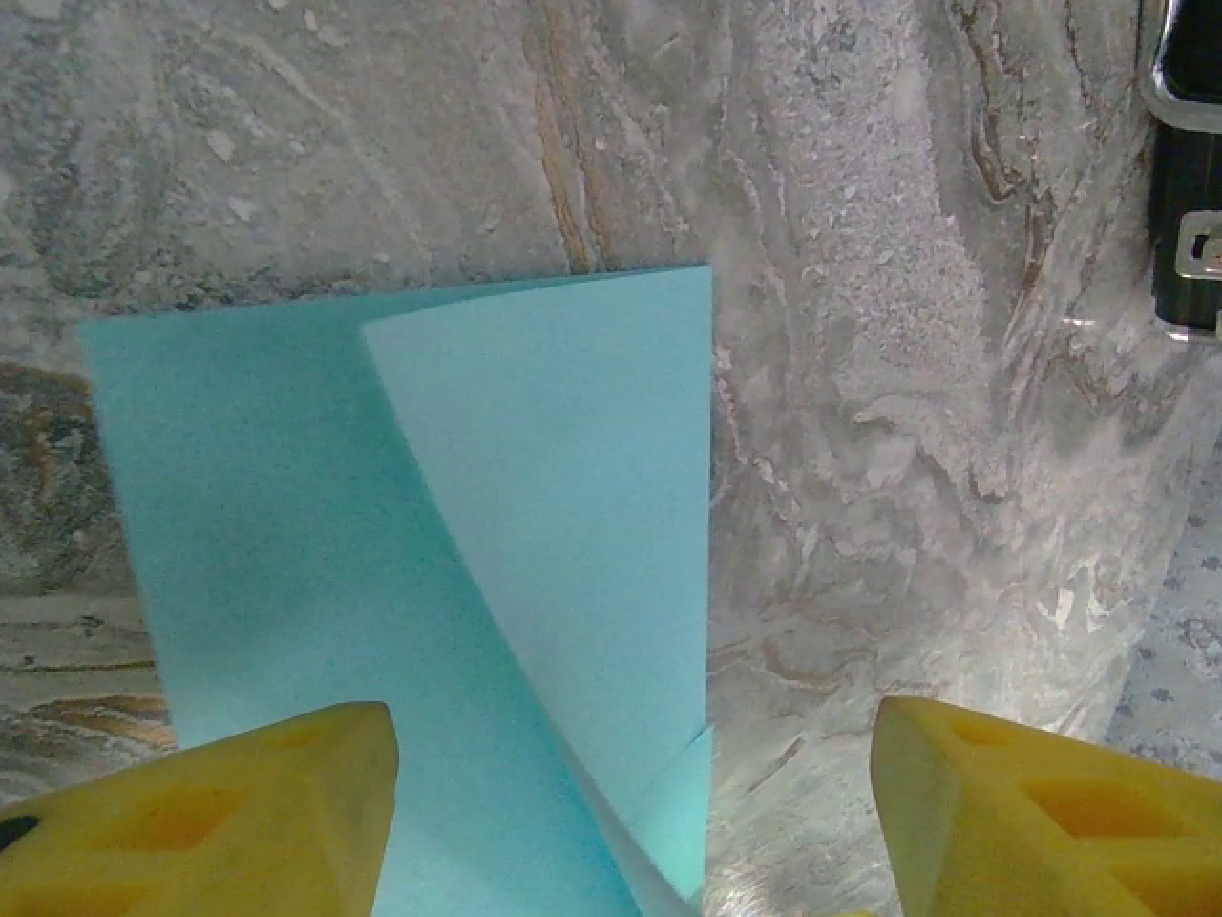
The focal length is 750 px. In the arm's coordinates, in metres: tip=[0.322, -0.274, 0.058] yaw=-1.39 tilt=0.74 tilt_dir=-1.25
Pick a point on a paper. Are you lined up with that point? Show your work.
Paper: at (312, 572)
Where the gripper would land, going straight down: (468, 616)
Gap right in the image ≈ -0.023 m
Gap up in the image ≈ 0.015 m
Image right, in the arm's axes = (cos(yaw), sin(yaw)) = (cos(-1.39), sin(-1.39)) = (0.180, -0.984)
Image up, in the arm's axes = (-sin(yaw), cos(yaw)) = (0.984, 0.180)
Move = gap right × image right + gap up × image up = -0.023 × (0.180, -0.984) + 0.015 × (0.984, 0.180) = (0.011, 0.025) m
Goal = tip + move = (0.322, -0.274) + (0.011, 0.025) = (0.333, -0.249) m
Length of the move = √(0.011² + 0.025²) = 0.027 m
Lined up (within 0.02 m)? 0.027 ≥ 0.02, so no
